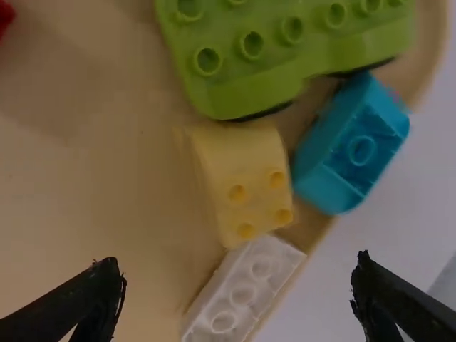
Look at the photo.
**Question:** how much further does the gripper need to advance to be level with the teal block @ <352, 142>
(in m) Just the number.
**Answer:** 0.039

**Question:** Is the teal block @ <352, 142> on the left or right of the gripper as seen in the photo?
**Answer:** right

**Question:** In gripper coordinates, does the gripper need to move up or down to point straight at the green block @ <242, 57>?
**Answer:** up

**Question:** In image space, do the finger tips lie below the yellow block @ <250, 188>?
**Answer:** yes

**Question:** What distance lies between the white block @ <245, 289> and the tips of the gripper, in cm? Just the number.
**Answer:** 4.1

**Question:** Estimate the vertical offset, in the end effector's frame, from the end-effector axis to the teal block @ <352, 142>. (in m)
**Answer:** up by 0.034

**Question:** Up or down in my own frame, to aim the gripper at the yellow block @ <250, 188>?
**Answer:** up

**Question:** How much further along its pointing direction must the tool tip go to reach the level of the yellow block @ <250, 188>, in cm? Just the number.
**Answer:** 2.2

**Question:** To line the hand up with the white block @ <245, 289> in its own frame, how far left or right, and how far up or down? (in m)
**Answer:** right by 0.005, down by 0.034

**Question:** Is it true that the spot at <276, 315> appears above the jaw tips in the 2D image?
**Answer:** no

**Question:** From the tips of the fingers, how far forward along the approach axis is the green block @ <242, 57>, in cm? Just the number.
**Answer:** 2.7

